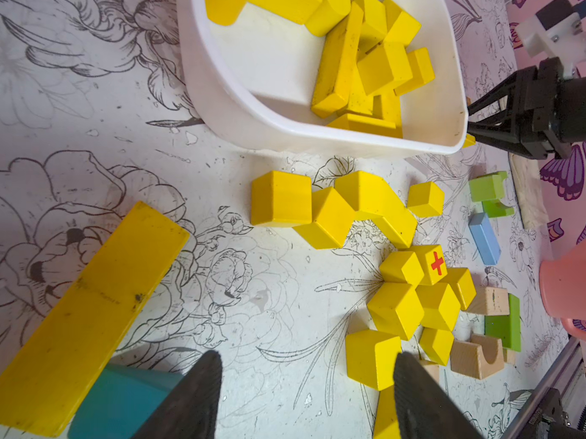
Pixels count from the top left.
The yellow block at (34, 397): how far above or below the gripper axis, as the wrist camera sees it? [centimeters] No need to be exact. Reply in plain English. Go 3 cm down.
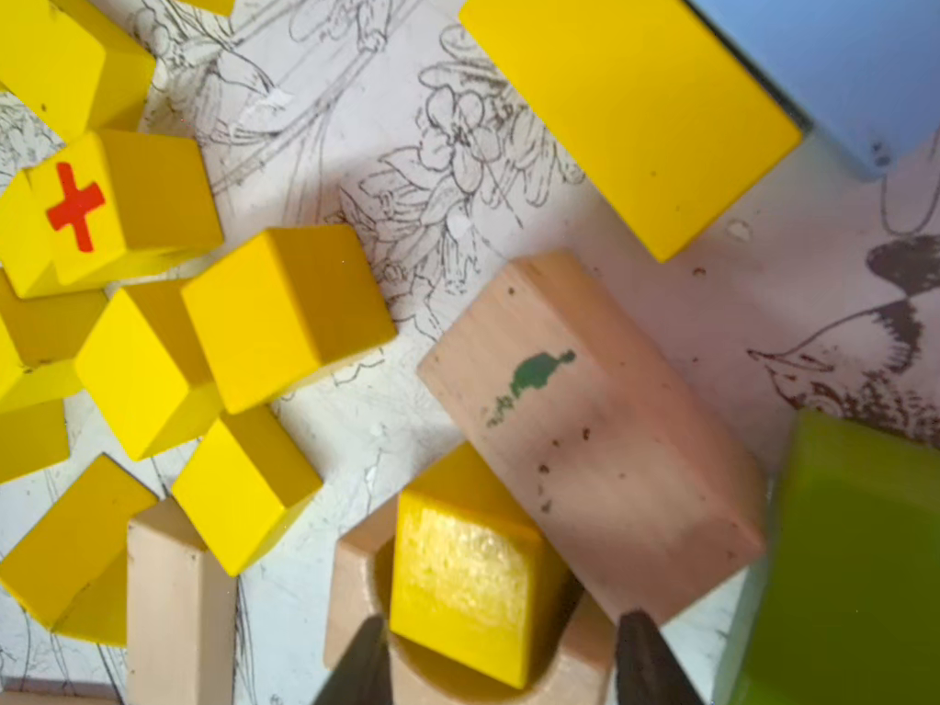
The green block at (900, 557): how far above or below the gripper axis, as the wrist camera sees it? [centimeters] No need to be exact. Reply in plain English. Go 2 cm up.
